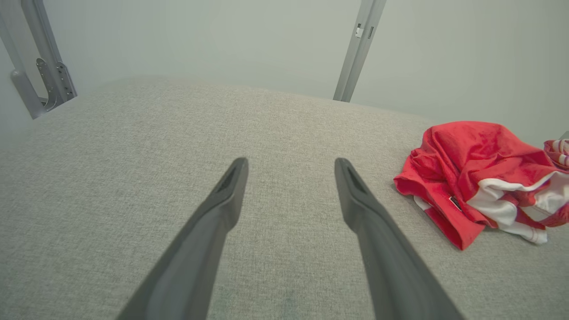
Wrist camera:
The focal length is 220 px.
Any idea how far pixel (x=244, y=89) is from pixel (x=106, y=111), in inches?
I'd say 9.1in.
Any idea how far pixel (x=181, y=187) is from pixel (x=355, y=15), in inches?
I'd say 27.2in.
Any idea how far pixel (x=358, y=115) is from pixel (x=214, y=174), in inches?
I'd say 11.7in.
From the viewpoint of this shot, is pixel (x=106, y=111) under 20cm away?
No
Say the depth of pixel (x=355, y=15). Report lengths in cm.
63.7cm, roughly.
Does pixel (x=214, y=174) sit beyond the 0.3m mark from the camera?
No
